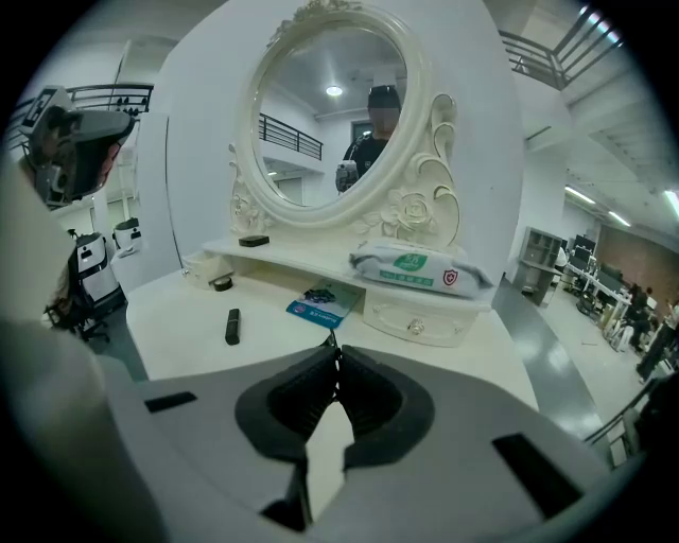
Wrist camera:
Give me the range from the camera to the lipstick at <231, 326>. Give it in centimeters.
roughly 22.5 cm
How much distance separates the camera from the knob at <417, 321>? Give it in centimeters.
roughly 21.6 cm
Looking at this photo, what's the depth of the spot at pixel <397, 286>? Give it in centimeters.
roughly 21.3 cm
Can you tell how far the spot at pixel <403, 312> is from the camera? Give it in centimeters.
roughly 22.3 cm
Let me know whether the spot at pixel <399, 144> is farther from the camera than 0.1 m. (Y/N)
Y
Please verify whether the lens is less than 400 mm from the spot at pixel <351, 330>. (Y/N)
Y
